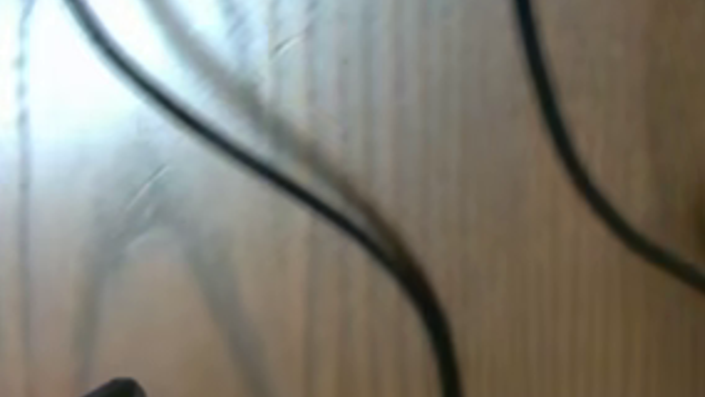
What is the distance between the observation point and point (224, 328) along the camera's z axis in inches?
10.03

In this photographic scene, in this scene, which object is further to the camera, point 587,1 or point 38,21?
point 38,21

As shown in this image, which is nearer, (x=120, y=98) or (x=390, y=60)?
(x=390, y=60)

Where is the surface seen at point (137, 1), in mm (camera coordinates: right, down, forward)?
(-58, -55, 234)

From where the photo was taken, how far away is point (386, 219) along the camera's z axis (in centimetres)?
23.2

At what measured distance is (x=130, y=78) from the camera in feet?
0.791

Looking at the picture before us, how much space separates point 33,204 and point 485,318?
139 millimetres

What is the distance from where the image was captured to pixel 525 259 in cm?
22.4

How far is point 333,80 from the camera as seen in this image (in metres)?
0.226

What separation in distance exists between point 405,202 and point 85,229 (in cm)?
9.8

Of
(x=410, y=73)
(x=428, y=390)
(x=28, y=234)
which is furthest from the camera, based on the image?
(x=28, y=234)

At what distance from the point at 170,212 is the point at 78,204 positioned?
28mm

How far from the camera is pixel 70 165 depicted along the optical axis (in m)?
0.253

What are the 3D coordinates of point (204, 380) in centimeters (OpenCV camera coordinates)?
(-4.3, 5.5, 26.1)

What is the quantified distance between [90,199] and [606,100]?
15.3 centimetres

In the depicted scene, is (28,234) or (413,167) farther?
(28,234)

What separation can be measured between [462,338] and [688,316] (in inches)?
2.56

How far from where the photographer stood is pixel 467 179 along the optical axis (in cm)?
22.3

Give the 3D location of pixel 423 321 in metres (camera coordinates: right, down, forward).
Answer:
(0.022, 0.036, 0.237)

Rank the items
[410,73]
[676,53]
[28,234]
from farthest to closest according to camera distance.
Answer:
[28,234]
[410,73]
[676,53]

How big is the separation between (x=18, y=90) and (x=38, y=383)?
0.093 m

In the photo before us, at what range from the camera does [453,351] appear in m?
0.237

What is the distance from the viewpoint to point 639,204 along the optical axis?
0.211 metres
